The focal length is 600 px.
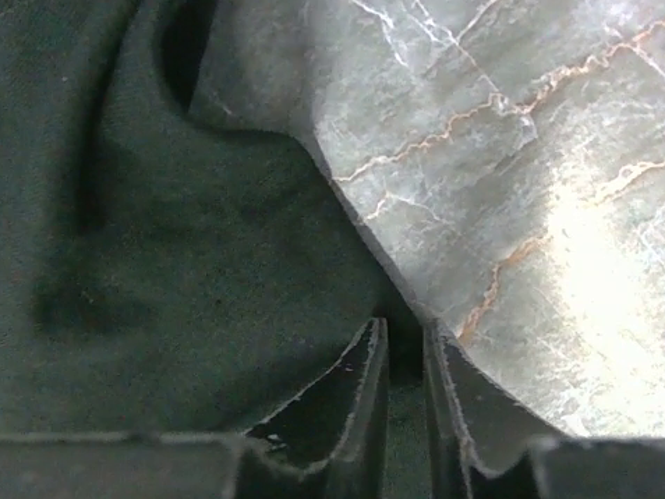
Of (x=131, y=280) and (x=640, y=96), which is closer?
(x=640, y=96)

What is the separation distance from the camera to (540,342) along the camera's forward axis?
0.144 metres

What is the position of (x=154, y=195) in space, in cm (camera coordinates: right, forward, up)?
(-4.1, 14.8, 1.3)

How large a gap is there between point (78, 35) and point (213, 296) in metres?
0.065

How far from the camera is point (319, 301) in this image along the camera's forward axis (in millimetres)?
144

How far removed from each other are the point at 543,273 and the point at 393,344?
40 mm

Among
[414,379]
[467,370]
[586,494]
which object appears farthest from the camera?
[414,379]

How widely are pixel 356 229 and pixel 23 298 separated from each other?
8.9cm

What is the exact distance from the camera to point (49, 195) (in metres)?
0.153

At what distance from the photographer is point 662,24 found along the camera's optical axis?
4.65 inches

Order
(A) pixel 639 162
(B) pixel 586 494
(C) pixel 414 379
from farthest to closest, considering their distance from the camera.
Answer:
(C) pixel 414 379
(A) pixel 639 162
(B) pixel 586 494

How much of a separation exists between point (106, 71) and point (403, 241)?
0.077 m

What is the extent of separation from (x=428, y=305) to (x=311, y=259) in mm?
31

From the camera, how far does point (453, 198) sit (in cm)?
13.9

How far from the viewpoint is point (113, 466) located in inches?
1.39

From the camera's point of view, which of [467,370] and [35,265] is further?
[35,265]

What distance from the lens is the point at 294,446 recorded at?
74 millimetres

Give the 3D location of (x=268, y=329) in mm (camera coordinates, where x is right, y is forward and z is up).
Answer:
(-15, 149, -19)

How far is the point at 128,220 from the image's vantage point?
15.3 cm

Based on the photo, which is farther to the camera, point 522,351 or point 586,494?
point 522,351

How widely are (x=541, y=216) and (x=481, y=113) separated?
0.028 meters

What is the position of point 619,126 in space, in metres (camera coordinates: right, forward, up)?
(0.063, 0.126, 0.027)

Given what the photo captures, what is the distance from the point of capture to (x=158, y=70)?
0.140m
